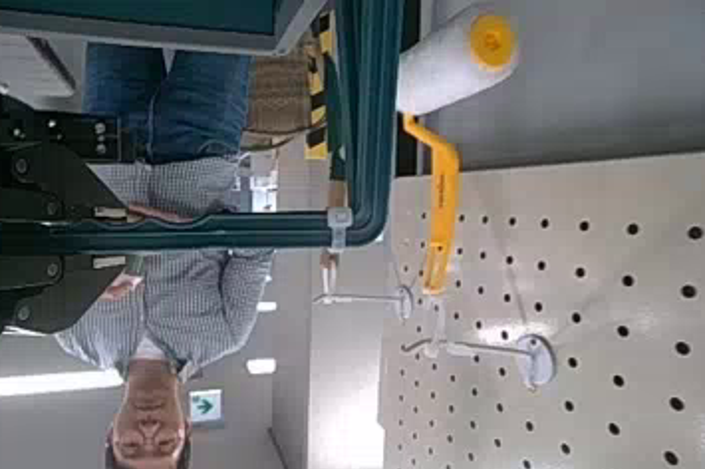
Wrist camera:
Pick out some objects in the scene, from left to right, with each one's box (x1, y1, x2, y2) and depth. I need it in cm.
1. green exit sign: [189, 390, 222, 425]; 347.5 cm
2. paint roller: [397, 4, 518, 294]; 21.4 cm
3. white pegboard hook: [401, 334, 556, 391]; 30.0 cm

